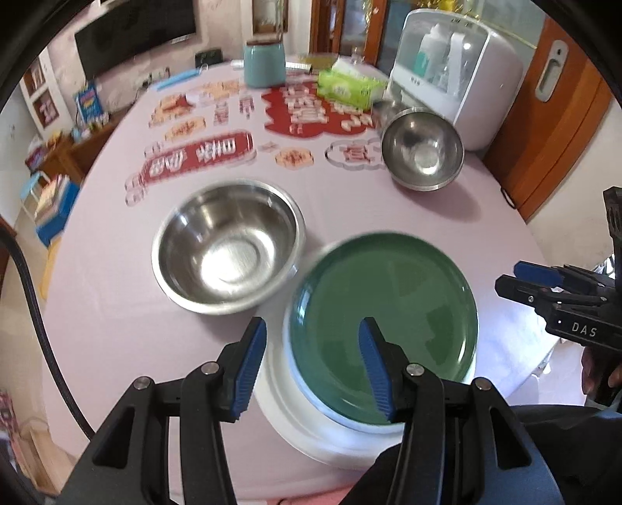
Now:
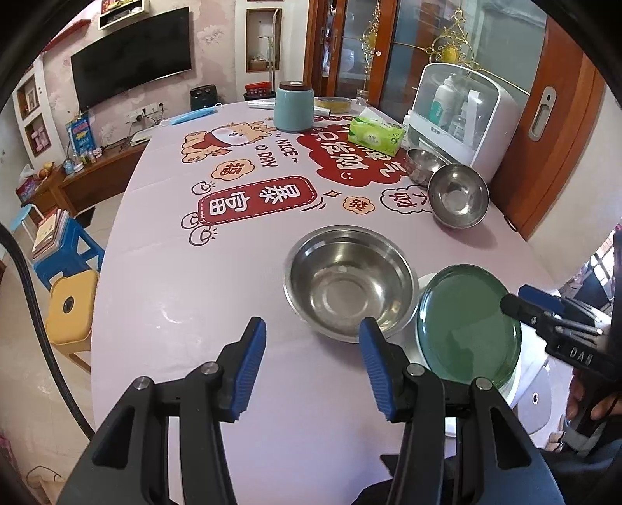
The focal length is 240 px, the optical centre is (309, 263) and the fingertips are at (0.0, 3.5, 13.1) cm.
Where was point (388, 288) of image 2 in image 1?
[282, 252]
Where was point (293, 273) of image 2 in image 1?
[167, 238]
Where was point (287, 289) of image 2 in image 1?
[154, 256]
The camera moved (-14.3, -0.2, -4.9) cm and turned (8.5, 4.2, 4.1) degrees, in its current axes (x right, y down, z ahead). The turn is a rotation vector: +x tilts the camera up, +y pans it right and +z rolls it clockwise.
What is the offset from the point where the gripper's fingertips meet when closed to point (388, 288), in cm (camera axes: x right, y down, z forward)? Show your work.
Same point in image 1: (282, 252)
Lens distortion: small
Corrected for the turn = (282, 252) rotated by (-8.5, -4.2, -4.1) degrees = (264, 290)
Parallax in x = 264 - 388 = -124 px
Pixels from centre = 264 - 309 = -45 px
Depth = (focal length × move right - pixels from centre × move ahead) / parallax = (240 × (-14.3) - (-45) × (-4.9)) / (-124) = (-3432 - 220.5) / (-124) = -3652.5 / (-124) = 29.5 cm
Right of the camera ≈ 10.0 cm
Down from the camera ≈ 3.2 cm
From the fingertips = (right, down, depth) - fingertips = (10.0, 3.2, 29.5) - (0.0, 3.5, 13.1) = (10.0, -0.3, 16.4) cm
Between the fingers? no
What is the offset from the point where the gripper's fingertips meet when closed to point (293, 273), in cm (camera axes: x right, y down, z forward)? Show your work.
Same point in image 1: (167, 238)
Lens distortion: too large to triangulate
Depth by eye ≈ 25.5 cm
Right of the camera = (x - centre x) × depth / focal length = (293 - 309) × 25.5 / 240 = -1.7 cm
Down from the camera = (y - centre y) × depth / focal length = (273 - 263) × 25.5 / 240 = 1.1 cm
From the fingertips = (right, down, depth) - fingertips = (-1.7, 1.1, 25.5) - (0.0, 3.5, 13.1) = (-1.7, -2.4, 12.4) cm
Between the fingers? no
